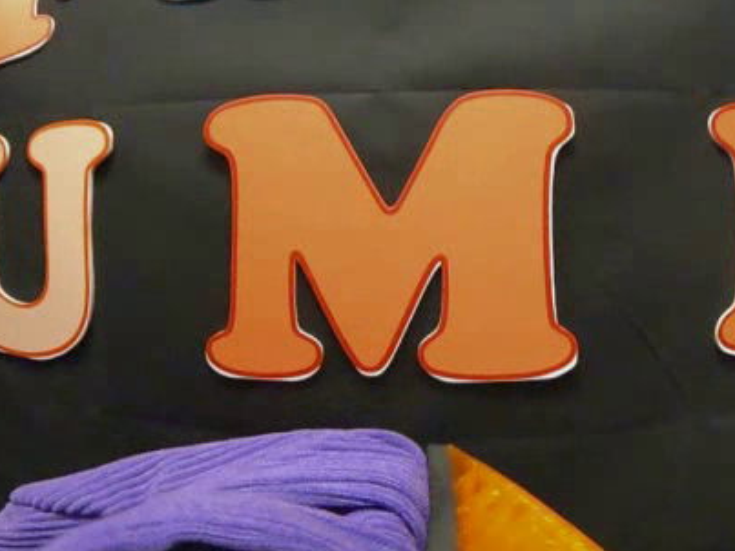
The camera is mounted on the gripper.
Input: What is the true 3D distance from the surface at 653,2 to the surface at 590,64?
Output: 0.146 m
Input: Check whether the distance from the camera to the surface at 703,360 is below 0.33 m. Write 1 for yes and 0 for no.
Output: 0
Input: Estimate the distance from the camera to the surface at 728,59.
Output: 0.574 m
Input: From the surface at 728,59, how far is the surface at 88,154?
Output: 0.802 m
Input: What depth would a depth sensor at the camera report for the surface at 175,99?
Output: 0.633 m
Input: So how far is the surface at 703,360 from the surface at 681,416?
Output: 0.076 m
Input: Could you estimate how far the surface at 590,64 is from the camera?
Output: 0.585 m
